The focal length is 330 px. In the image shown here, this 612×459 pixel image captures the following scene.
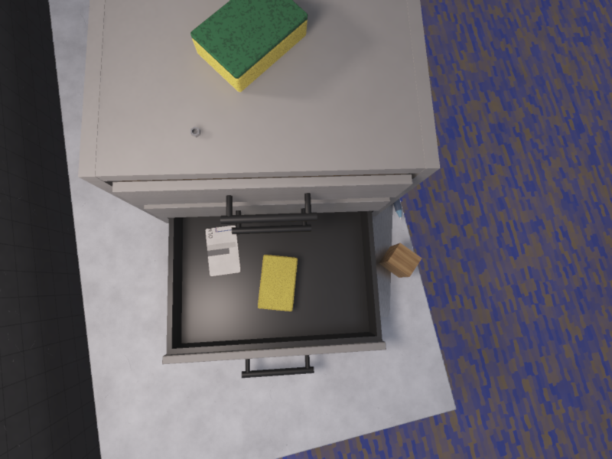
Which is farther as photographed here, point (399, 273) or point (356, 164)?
point (399, 273)

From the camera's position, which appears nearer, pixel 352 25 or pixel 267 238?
pixel 352 25

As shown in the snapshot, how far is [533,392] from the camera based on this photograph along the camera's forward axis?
4.561 ft

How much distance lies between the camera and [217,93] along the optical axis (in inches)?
14.85

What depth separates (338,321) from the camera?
0.587 m

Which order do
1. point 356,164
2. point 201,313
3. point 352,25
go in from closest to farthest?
point 356,164, point 352,25, point 201,313

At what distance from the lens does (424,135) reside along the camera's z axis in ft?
1.264

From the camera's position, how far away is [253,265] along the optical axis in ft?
1.948

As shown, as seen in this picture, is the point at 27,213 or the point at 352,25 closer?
the point at 352,25

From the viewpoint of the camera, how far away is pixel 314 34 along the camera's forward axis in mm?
398

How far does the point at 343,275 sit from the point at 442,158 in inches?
46.17

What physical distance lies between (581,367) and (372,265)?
148.1cm

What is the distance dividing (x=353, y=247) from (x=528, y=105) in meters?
1.556

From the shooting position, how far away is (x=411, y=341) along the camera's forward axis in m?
0.610

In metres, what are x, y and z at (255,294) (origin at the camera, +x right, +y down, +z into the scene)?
(-0.089, 0.116, 0.586)

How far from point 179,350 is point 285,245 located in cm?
24.4

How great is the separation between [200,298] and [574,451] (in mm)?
1712

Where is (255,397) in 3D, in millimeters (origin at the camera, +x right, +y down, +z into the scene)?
(-89, 294, 577)

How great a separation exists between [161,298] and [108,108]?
34.8 centimetres

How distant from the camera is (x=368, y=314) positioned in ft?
1.938

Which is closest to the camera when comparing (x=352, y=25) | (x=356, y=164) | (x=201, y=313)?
(x=356, y=164)

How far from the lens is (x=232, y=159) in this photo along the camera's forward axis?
365 mm

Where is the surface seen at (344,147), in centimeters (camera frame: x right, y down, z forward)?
(4.4, -9.4, 37.7)
